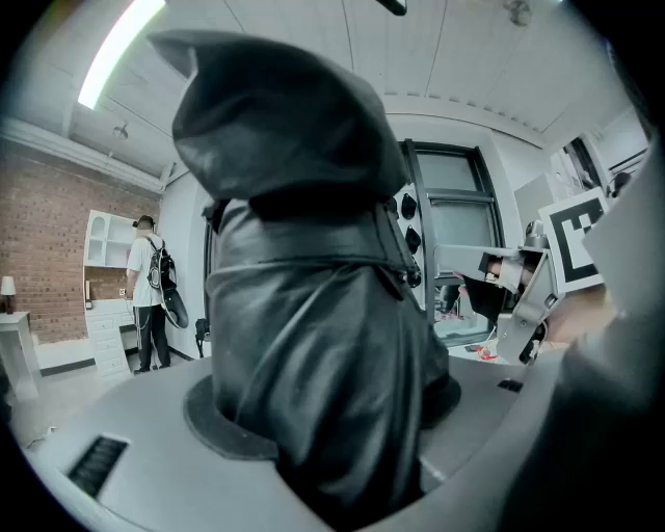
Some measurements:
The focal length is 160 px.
The distance from the camera to pixel column 191, row 263 is 158 cm.
The distance from pixel column 432, row 296 to pixel column 203, row 273 is 265 cm.
Pixel column 425, row 221 and pixel column 416, row 220 are 10 cm apart.
Relative to the camera, pixel column 203, row 273 sits at a depth of 175 cm.
Measured in 3D, the distance from pixel column 191, row 263 to pixel column 414, row 204 is 258 cm.
